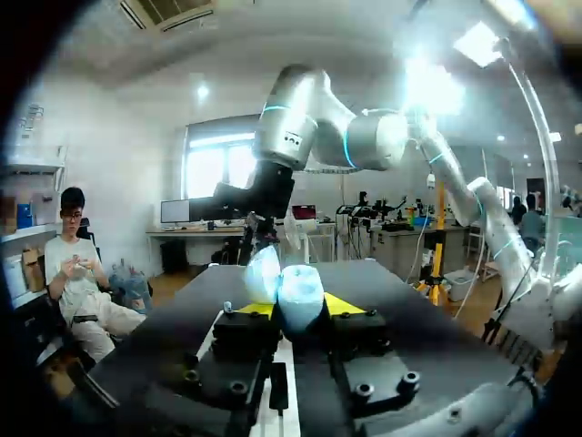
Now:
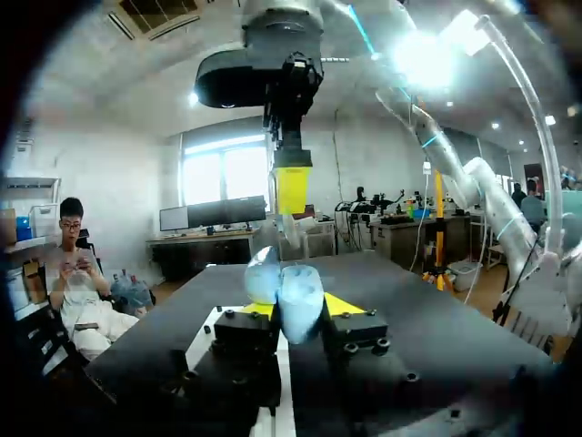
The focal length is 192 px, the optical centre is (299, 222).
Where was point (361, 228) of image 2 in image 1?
[361, 233]
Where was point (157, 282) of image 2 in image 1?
[155, 274]
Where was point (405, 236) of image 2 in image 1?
[404, 243]
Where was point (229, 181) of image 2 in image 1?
[232, 177]
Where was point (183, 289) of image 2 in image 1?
[186, 289]
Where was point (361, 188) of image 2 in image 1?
[364, 193]
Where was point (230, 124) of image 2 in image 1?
[236, 119]
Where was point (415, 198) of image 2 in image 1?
[416, 205]
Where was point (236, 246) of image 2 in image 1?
[236, 242]
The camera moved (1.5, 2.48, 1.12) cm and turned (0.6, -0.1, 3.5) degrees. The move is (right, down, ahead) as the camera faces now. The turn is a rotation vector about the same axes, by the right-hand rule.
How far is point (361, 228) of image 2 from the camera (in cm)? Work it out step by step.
In image 1: (361, 233)
Lens distortion: small
Corrected for the turn = (361, 233) rotated by (-0.6, 0.1, -3.5) degrees = (362, 231)
Shift in y = 231 - 228 = 3 px, too small to triangulate
Depth ≈ 215.2 cm
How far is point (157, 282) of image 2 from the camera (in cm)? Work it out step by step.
In image 1: (155, 274)
Lens distortion: too large to triangulate
Depth ≈ 215.5 cm
